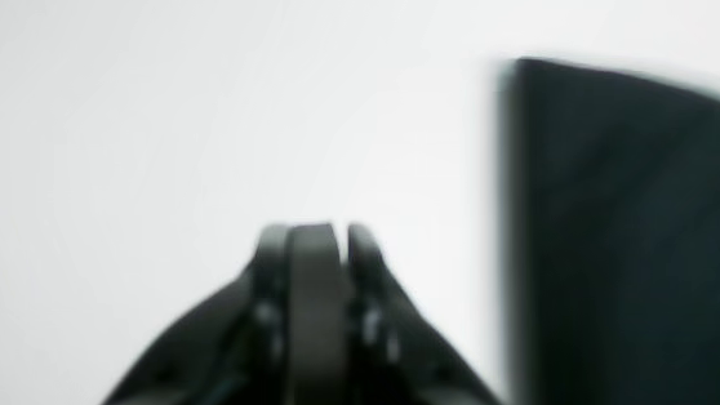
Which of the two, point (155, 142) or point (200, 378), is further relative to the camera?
point (155, 142)

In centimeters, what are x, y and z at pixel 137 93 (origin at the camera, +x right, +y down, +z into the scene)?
(-7.4, -3.6, 23.2)

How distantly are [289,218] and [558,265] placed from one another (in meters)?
0.093

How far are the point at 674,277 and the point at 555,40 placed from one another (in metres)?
0.095

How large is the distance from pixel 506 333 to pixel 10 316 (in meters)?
0.156

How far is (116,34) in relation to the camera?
236 millimetres

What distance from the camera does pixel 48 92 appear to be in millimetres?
225

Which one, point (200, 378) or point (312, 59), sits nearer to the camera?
point (200, 378)

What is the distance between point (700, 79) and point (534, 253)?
3.89 inches

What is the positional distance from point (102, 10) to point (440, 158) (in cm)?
12.5

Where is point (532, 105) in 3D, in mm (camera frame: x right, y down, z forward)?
(61, -34, 260)

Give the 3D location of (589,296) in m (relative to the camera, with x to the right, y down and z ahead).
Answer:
(0.077, 0.032, 0.241)

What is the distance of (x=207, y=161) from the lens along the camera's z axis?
229 mm

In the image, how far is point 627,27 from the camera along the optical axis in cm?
27.9

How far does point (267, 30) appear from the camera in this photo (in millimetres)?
249

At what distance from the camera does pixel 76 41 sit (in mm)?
233

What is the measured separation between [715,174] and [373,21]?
5.35 inches

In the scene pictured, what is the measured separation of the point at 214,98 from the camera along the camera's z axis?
237 mm

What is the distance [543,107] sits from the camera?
0.261 metres

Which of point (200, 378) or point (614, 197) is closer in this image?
point (200, 378)

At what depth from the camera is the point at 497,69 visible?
0.859 feet
